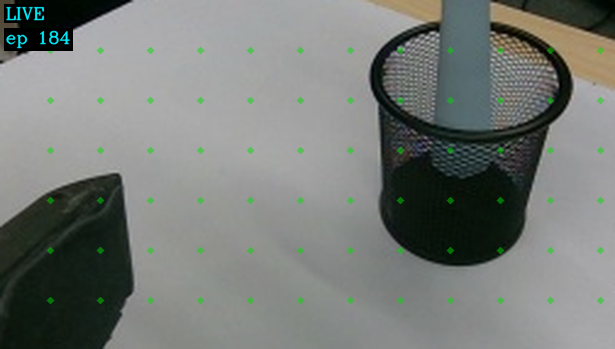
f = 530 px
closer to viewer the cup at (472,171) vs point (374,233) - The cup at (472,171).
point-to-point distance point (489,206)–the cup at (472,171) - 2.9 centimetres.
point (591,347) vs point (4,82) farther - Point (4,82).
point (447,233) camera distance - 26.6 centimetres.
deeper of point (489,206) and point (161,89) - Point (161,89).
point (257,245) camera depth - 30.5 centimetres.
